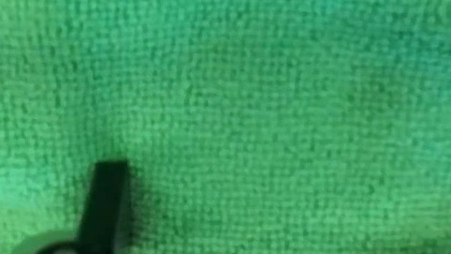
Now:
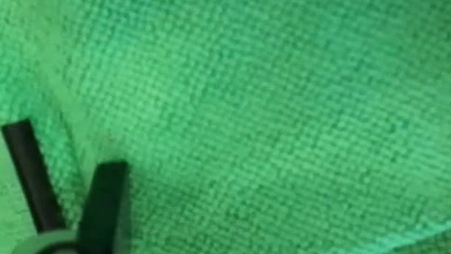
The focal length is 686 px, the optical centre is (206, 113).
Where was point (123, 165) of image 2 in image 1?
on the gripper
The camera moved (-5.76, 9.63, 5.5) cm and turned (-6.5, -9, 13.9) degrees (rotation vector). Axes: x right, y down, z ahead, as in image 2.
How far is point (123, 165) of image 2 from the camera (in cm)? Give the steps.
In image 1: it moves with the camera, so can't triangulate
Depth by eye ≈ 15.0 cm
